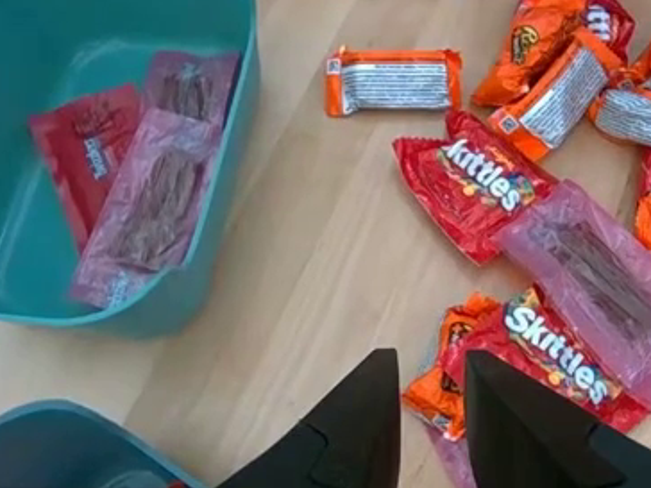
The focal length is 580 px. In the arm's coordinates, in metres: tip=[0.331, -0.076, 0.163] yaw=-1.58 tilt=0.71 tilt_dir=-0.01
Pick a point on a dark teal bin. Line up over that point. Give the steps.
Dark teal bin: pixel (45, 29)
Where the gripper would land: (409, 446)
Error right in the picture ≈ -0.201 m
Error up in the picture ≈ 0.221 m
Picture right, in the arm's axes = (cos(yaw), sin(yaw)) = (cos(-1.58), sin(-1.58)) = (-0.009, -1.000)
Picture up, in the arm's axes = (-sin(yaw), cos(yaw)) = (1.000, -0.009)
Move = error right * picture right + error up * picture up = -0.201 * (-0.009, -1.000) + 0.221 * (1.000, -0.009) = (0.223, 0.199) m
Target = tip + move = (0.331, -0.076) + (0.223, 0.199) = (0.554, 0.123) m
Distance to move = sqrt(0.223^2 + 0.199^2) = 0.299 m
Lined up before moving (within 0.02 m)? 0.299 >= 0.02, so no
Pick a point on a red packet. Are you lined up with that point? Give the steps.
Red packet: pixel (84, 134)
Where the gripper would land: (409, 446)
Error right in the picture ≈ -0.177 m
Error up in the picture ≈ 0.164 m
Picture right, in the arm's axes = (cos(yaw), sin(yaw)) = (cos(-1.58), sin(-1.58)) = (-0.009, -1.000)
Picture up, in the arm's axes = (-sin(yaw), cos(yaw)) = (1.000, -0.009)
Move = error right * picture right + error up * picture up = -0.177 * (-0.009, -1.000) + 0.164 * (1.000, -0.009) = (0.166, 0.176) m
Target = tip + move = (0.331, -0.076) + (0.166, 0.176) = (0.497, 0.100) m
Distance to move = sqrt(0.166^2 + 0.176^2) = 0.242 m
Lined up (within 0.02 m)? 0.242 >= 0.02, so no
